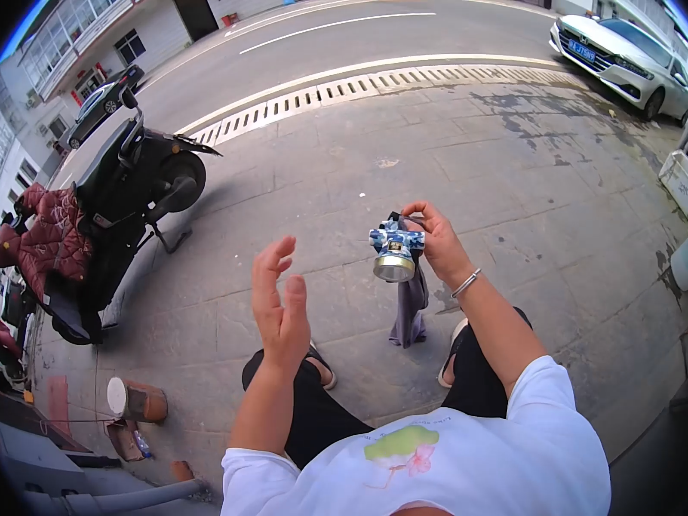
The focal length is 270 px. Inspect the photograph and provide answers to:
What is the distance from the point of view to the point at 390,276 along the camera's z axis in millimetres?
319

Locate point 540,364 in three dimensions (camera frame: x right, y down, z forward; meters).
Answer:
(0.269, 0.148, 0.270)

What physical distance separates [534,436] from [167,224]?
6.060 feet

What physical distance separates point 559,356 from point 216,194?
190.8 cm

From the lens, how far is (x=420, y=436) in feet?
0.958

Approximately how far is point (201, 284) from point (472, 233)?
1279 mm

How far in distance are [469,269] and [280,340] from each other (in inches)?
10.15

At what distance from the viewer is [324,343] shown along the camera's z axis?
2.933 ft

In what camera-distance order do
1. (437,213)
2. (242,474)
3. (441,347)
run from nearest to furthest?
(242,474)
(437,213)
(441,347)

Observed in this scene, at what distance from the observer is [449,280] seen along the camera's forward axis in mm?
350

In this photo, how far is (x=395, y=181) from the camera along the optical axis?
49.79 inches

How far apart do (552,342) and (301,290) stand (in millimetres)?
951

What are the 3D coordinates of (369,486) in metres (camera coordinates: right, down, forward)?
(0.025, 0.253, 0.213)

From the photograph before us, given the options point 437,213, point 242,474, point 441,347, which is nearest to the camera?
point 242,474

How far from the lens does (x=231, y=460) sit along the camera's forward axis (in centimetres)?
25.9

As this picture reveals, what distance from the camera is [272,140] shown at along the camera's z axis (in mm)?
1710

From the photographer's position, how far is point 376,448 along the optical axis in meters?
0.285

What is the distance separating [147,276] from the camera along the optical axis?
1238 millimetres

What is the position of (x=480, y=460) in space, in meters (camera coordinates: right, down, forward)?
(0.136, 0.207, 0.184)

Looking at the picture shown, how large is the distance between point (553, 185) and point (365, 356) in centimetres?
128.1

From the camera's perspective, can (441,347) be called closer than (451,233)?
No

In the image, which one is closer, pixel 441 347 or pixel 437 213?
pixel 437 213
